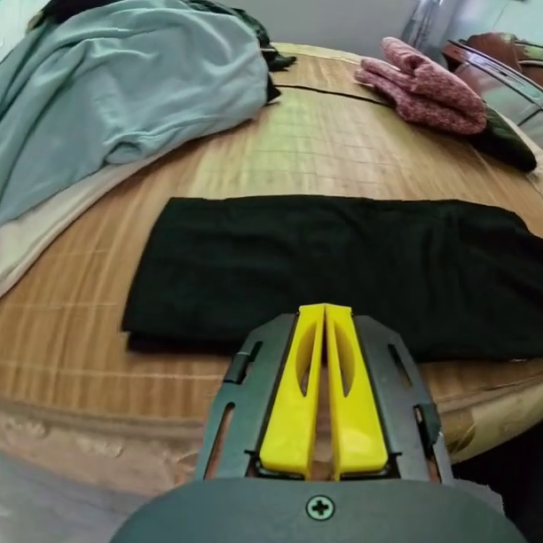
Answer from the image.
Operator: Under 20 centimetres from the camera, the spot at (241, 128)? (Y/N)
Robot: N
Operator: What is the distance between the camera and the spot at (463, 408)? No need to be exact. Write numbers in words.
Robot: nineteen centimetres
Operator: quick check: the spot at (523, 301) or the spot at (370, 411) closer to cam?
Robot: the spot at (370, 411)
